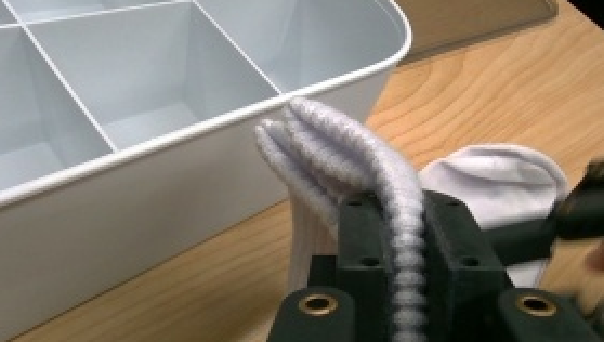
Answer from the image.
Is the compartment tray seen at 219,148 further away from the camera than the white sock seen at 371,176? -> Yes.
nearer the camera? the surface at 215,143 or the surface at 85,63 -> The surface at 215,143, by the look of it.
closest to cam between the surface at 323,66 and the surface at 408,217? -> Pretty sure it's the surface at 408,217.
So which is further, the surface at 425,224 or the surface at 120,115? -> The surface at 120,115, it's more distant.
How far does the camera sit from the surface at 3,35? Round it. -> About 24 cm from the camera.
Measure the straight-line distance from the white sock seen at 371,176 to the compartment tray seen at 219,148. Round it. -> Approximately 9 cm.
